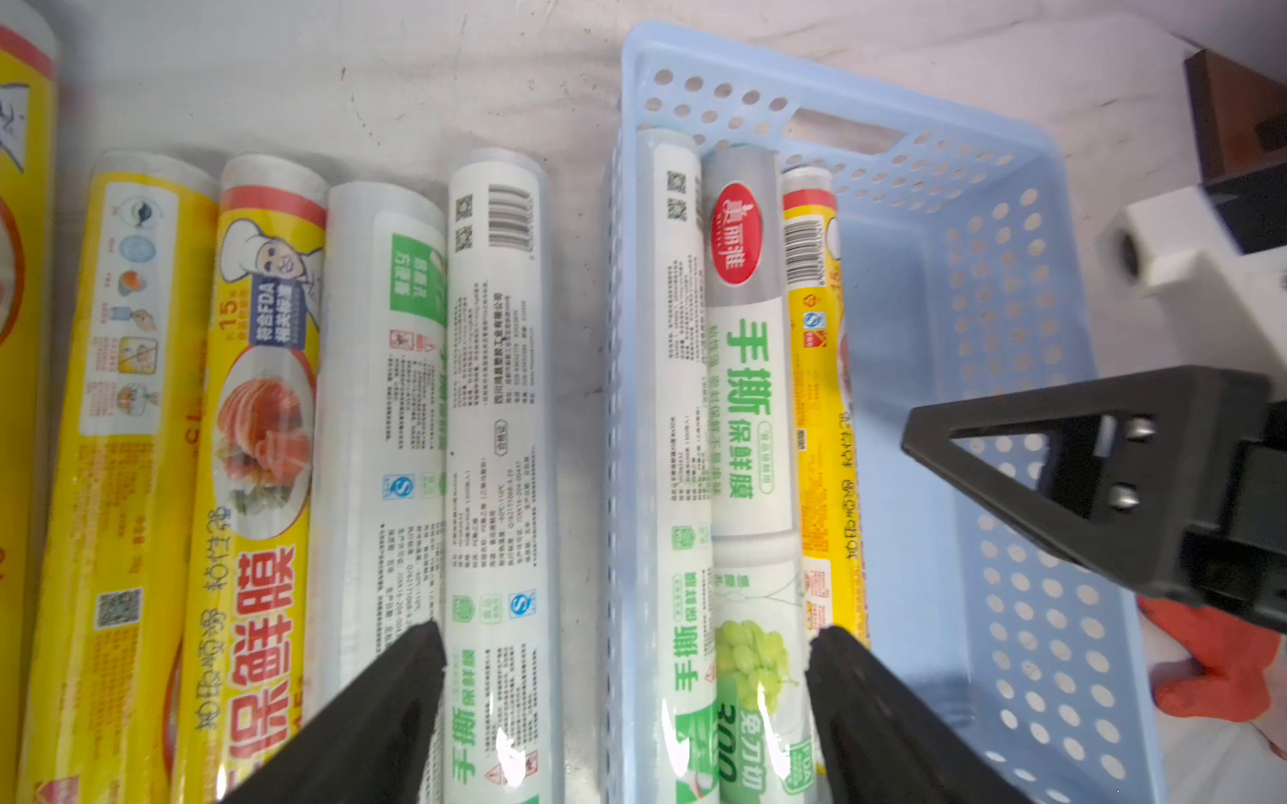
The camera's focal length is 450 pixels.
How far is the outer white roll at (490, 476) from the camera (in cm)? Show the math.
True size: about 4.3 cm
Opposite edges: (447, 477), (555, 475)
Size in pixels = sqrt((555 - 447)^2 + (477 - 475)^2) = 108 px
Distance = focal length * true size / size in pixels = 450 * 4.3 / 108 = 17.9 cm
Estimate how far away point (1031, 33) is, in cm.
39.8
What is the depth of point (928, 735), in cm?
6.5
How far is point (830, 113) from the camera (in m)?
0.219
